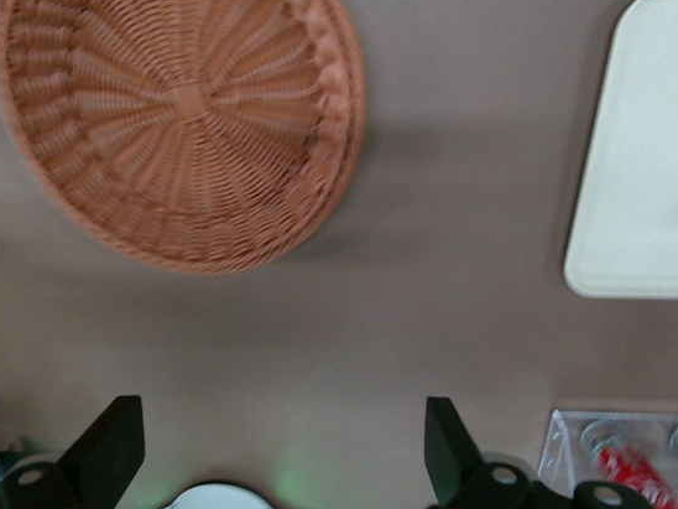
Say the depth of point (x=669, y=408). Tell me briefly.
54.0cm, roughly.

Camera-to-tray seen at (x=650, y=155) range? Answer in a sentence.
I'd say 42.2cm.

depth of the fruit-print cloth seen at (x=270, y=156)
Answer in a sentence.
I don't see any fruit-print cloth in this image.

